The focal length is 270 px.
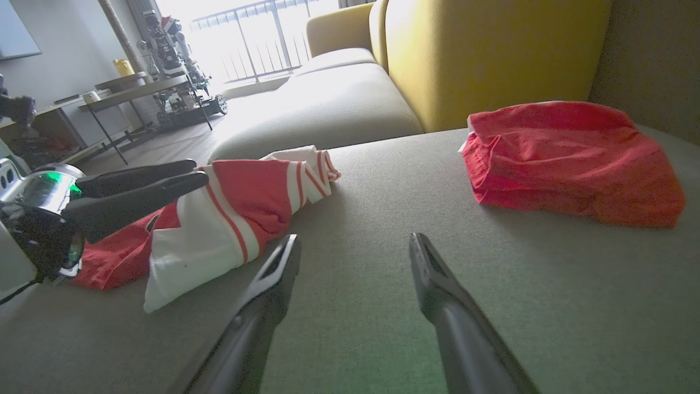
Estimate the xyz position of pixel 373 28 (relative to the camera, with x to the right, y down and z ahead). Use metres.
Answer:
(0.157, -1.161, 1.859)

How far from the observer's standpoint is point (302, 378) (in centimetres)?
16.7

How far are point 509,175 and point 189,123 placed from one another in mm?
3061

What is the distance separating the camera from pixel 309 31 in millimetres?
2482

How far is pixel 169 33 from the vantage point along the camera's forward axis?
2.470 meters

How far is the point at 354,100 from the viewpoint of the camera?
78.0 cm

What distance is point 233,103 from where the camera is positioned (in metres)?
3.214

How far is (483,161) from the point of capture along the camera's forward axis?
25.4 centimetres

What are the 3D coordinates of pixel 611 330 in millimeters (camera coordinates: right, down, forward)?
(153, 77, 153)

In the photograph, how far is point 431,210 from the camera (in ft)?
0.854

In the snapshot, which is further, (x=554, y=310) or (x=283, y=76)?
(x=283, y=76)

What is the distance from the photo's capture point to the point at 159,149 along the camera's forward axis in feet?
7.053

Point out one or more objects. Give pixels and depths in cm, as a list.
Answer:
- table (138, 91): 196.8 cm
- jersey (241, 207): 23.3 cm
- seat (452, 292): 7.8 cm

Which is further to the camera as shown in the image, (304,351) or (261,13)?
(261,13)

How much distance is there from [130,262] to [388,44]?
138.1cm

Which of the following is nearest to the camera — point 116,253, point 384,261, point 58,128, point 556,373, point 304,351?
point 556,373

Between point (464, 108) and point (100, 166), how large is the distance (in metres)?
2.687

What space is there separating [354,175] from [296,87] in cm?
94.2
